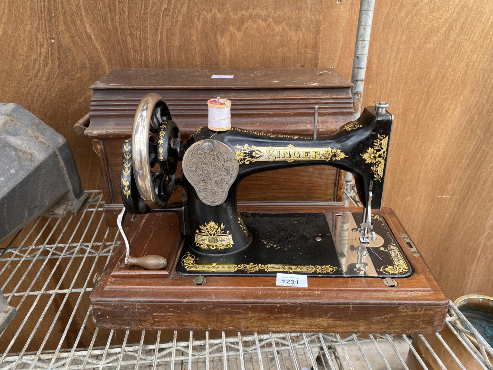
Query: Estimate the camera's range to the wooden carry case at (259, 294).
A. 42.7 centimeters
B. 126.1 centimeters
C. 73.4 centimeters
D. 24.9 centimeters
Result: C
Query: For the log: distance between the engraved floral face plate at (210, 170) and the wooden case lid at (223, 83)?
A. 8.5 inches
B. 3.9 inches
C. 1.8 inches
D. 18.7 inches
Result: A
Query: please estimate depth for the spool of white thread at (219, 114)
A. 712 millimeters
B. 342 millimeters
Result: A
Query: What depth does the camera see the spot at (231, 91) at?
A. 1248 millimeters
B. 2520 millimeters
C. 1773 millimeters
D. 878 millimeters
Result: D
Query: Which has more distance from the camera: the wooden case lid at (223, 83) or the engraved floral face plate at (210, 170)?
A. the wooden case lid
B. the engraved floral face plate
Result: A
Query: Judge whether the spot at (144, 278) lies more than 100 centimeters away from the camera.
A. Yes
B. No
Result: B
